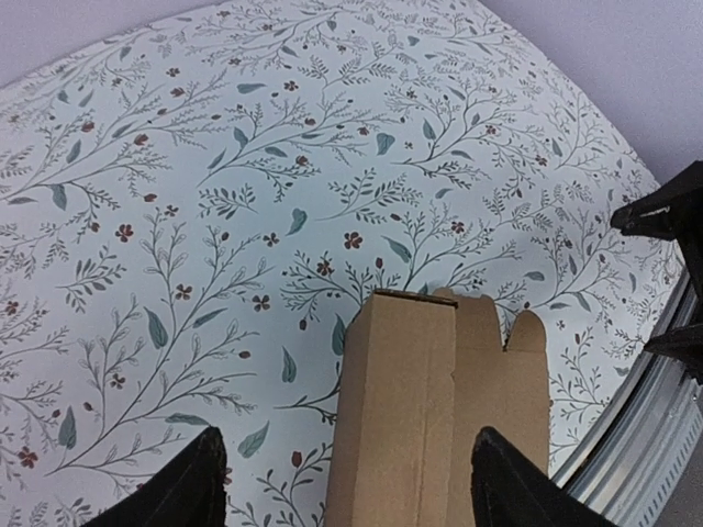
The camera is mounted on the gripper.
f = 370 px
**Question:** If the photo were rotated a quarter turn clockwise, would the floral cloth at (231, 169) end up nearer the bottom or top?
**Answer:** top

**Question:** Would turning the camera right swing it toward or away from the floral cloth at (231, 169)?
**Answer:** away from

